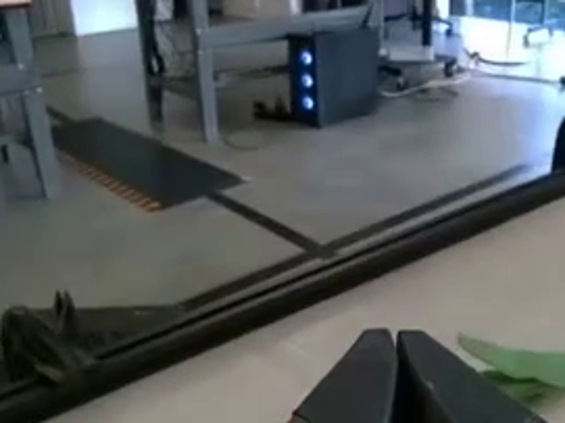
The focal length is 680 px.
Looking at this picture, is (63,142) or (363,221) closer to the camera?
(363,221)

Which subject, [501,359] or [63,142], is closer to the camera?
[501,359]

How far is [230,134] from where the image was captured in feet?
12.82

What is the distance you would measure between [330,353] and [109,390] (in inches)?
5.15

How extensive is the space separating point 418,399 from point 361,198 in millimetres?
2879

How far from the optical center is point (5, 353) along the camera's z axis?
404 millimetres

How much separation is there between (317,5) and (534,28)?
1.68m

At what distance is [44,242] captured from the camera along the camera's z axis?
263.1 centimetres

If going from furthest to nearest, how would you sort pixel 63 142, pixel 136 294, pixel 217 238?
1. pixel 63 142
2. pixel 217 238
3. pixel 136 294

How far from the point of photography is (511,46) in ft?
16.41

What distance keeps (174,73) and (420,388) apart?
414.8 cm

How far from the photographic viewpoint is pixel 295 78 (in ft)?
13.12

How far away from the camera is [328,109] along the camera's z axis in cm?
400.2

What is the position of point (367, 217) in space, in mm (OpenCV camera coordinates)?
(353, 27, 2746)

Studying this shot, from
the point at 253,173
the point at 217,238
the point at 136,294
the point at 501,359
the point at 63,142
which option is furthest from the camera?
the point at 63,142

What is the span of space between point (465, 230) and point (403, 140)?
10.464ft

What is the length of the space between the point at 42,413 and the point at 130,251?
2.22 metres

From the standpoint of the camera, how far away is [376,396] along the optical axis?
0.258ft

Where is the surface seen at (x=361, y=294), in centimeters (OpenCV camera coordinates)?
(5.7, 5.9, 47.5)

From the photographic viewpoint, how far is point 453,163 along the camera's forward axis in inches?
130.48

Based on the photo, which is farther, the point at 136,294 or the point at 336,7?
the point at 336,7

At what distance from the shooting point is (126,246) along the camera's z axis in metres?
2.56

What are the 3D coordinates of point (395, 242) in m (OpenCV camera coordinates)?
(0.088, 0.024, 0.518)
